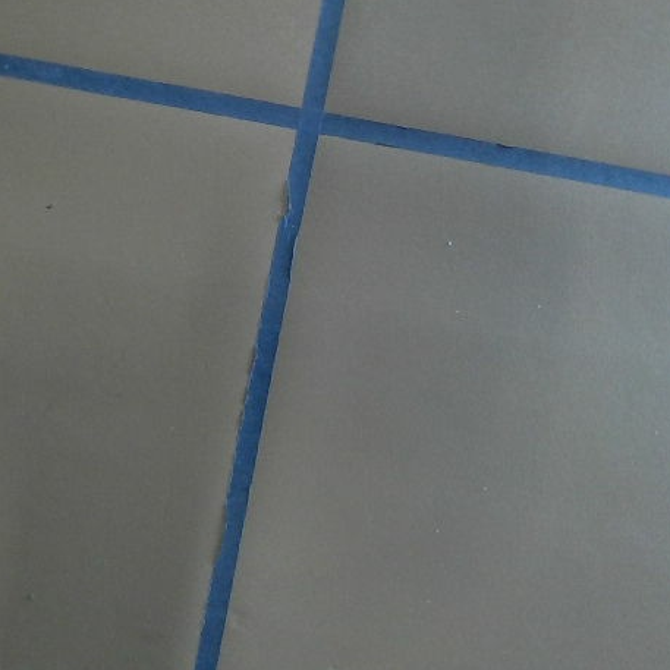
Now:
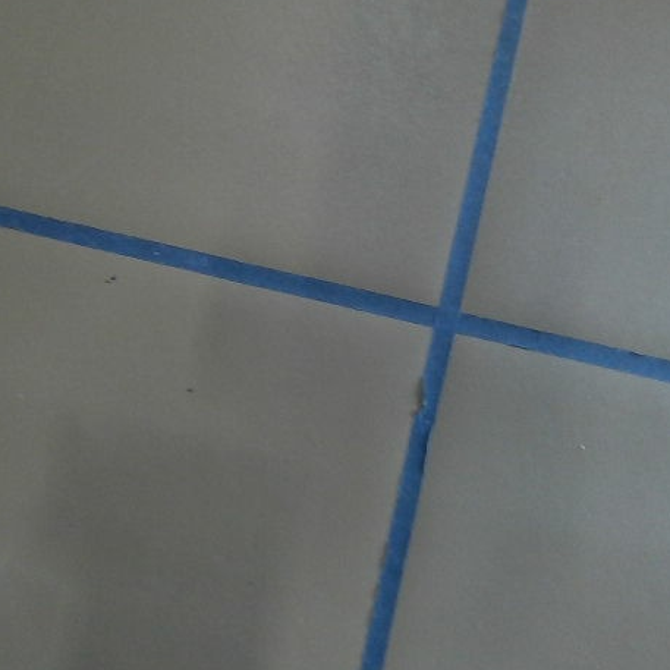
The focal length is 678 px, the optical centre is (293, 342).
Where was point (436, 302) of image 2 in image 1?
[299, 103]
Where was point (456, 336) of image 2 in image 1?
[320, 137]
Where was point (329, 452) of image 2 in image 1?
[194, 261]
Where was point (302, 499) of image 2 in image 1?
[169, 310]
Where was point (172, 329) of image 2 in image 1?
[27, 143]
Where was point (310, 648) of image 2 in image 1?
[183, 456]
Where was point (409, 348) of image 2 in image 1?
[272, 152]
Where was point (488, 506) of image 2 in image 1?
[357, 307]
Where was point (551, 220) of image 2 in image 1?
[415, 12]
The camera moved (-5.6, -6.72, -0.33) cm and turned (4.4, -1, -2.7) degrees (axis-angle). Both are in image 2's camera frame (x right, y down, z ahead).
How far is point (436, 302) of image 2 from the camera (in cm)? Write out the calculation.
Match in image 1: (299, 103)
Lens distortion: small
Corrected for the turn = (299, 103) rotated by (-4.4, 1, 2.7) degrees = (320, 161)
Disparity in y = 161 − 302 = -141 px
Pixels from centre = 161 − 342 = -181 px
Depth = (focal length × move down − pixels from centre × move ahead) / disparity = (678 × (-6.72) − (-181) × (-0.33)) / (-141) = (-4556.16 − 59.73) / (-141) = -4615.89 / (-141) = 32.7 cm
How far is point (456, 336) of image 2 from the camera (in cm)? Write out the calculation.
Match in image 1: (320, 137)
Lens distortion: small
Corrected for the turn = (320, 137) rotated by (-4.4, 1, 2.7) degrees = (339, 194)
Disparity in y = 194 − 336 = -142 px
Pixels from centre = 194 − 342 = -148 px
Depth = (focal length × move down − pixels from centre × move ahead) / disparity = (678 × (-6.72) − (-148) × (-0.33)) / (-142) = (-4556.16 − 48.84) / (-142) = -4605 / (-142) = 32.4 cm
